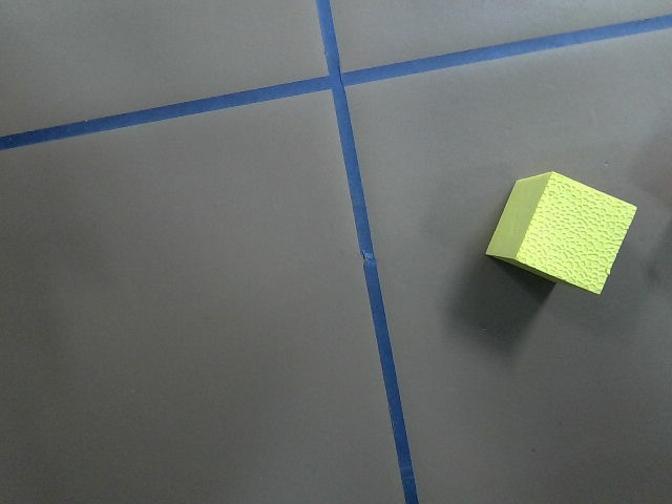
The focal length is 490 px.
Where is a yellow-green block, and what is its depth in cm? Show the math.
Pixel: (561, 230)
Edge pixels: (504, 206), (617, 254)
Apparent size = sqrt((617 - 504)^2 + (254 - 206)^2) = 123 px
Actual size ≈ 8.3 cm
Distance = focal length * actual size / apparent size = 490 * 8.3 / 123 = 33.1 cm
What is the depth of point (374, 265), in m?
0.370
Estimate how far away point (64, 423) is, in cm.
37.3
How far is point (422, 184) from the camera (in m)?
0.368
